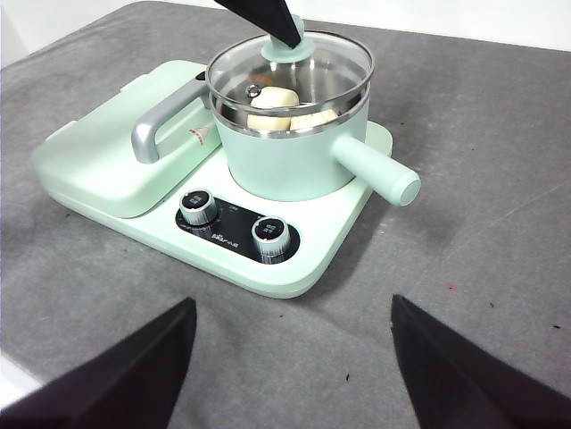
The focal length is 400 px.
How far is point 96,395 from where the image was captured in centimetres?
7.2

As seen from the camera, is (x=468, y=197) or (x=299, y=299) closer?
(x=299, y=299)

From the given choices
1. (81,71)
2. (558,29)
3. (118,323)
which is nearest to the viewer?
(118,323)

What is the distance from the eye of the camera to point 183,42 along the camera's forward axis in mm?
822

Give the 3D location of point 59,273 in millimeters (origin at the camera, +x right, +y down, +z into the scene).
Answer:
(-253, 66, 439)

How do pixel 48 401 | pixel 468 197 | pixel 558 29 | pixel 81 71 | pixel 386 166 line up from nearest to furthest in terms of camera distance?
pixel 48 401
pixel 386 166
pixel 468 197
pixel 558 29
pixel 81 71

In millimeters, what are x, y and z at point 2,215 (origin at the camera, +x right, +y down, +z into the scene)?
(-368, 3, 512)

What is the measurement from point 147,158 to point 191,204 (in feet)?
0.234

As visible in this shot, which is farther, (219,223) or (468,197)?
(468,197)

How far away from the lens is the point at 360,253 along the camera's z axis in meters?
0.421

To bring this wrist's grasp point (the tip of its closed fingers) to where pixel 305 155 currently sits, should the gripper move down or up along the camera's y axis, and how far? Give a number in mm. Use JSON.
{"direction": "up", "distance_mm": 82}

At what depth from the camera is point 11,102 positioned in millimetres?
715

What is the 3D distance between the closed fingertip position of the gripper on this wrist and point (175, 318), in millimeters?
36

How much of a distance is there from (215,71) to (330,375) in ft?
0.948

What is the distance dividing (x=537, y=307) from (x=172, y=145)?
1.266 feet

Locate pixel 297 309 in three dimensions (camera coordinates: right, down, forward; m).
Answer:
(0.005, 0.092, 0.383)

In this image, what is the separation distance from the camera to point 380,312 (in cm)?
37.3

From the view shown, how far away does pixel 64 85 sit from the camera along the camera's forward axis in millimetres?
740

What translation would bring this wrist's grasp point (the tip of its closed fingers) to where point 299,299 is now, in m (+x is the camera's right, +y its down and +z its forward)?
(0.005, 0.054, 0.266)

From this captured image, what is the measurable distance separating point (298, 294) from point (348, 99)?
0.176 metres

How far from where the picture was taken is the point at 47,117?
0.667m

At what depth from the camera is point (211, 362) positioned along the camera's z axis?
35.6 centimetres

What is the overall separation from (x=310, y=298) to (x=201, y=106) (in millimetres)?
252

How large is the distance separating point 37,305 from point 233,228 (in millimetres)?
222

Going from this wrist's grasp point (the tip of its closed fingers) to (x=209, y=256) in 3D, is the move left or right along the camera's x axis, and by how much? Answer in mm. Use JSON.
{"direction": "left", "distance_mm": 77}

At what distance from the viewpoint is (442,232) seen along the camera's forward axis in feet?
1.408

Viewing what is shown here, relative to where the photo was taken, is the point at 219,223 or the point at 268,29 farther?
the point at 219,223
